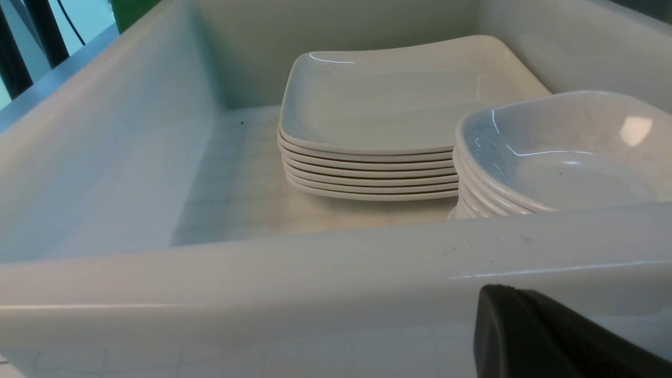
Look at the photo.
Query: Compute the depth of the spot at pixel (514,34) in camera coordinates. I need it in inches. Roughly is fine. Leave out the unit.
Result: 19
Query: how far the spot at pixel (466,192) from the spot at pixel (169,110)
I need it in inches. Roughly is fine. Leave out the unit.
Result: 12
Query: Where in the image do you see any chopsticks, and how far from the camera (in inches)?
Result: Not in frame.
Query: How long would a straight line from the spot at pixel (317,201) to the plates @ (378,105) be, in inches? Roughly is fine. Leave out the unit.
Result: 4
